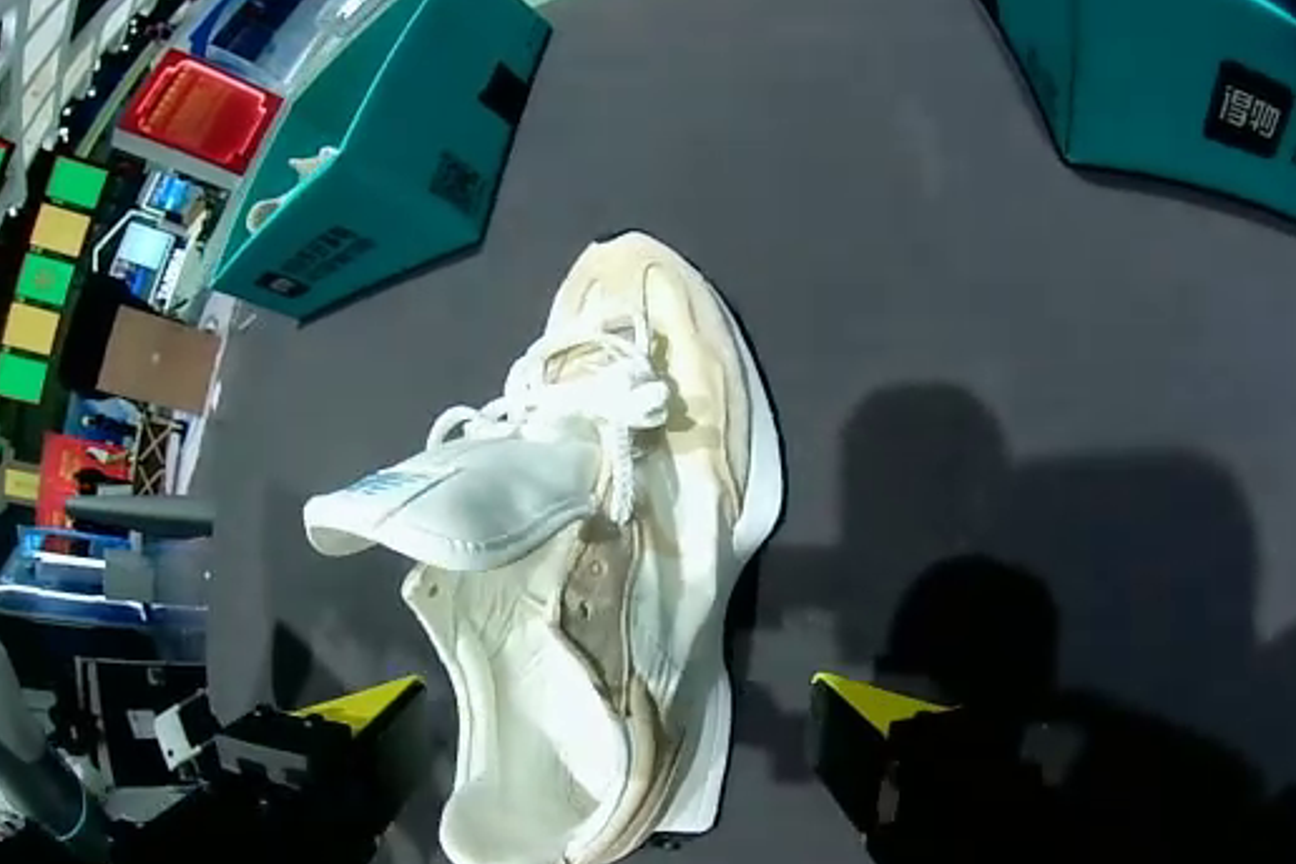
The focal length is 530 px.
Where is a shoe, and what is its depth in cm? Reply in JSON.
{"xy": [583, 518], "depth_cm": 15.9}
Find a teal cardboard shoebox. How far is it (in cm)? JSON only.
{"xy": [398, 131], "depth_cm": 28.9}
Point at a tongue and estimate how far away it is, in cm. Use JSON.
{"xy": [465, 506], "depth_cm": 13.0}
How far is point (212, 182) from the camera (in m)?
4.296
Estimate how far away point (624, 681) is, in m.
0.163
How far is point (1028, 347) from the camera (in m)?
0.172
